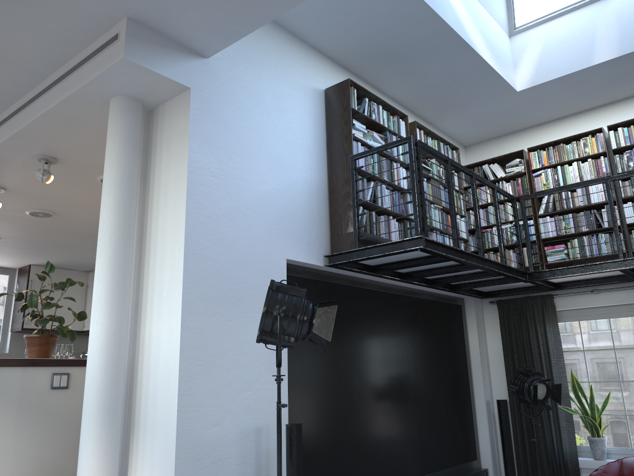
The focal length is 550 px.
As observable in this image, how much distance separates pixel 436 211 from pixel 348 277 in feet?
4.65

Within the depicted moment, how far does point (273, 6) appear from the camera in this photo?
3.56m

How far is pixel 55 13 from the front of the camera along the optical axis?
3.56m

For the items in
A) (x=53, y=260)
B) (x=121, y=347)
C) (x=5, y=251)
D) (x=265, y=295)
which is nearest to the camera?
(x=121, y=347)

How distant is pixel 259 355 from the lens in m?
3.90

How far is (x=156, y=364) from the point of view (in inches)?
139

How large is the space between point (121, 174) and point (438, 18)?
3.01m

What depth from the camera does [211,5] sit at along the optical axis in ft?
11.6

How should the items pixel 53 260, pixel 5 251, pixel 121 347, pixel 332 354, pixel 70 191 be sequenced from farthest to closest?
pixel 53 260 > pixel 5 251 > pixel 70 191 > pixel 332 354 > pixel 121 347

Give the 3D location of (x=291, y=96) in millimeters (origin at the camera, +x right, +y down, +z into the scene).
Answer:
(-220, -1041, 4806)

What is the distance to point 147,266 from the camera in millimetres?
3819

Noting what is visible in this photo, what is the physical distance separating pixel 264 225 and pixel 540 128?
4407 millimetres

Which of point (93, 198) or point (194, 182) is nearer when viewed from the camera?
point (194, 182)

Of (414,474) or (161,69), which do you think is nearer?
(161,69)

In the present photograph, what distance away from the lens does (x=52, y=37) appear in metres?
3.81

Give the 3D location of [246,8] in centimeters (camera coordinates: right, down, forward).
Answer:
(-46, -135, 357)

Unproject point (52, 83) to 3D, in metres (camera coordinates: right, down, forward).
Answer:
(-2.02, -1.01, 4.20)

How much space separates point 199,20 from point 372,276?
9.07 feet

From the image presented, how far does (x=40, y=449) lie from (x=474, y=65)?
5.18 m

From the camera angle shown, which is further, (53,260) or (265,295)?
(53,260)

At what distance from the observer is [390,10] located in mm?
4720

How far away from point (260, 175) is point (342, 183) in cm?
85

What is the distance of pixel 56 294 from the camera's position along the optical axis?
31.8 feet
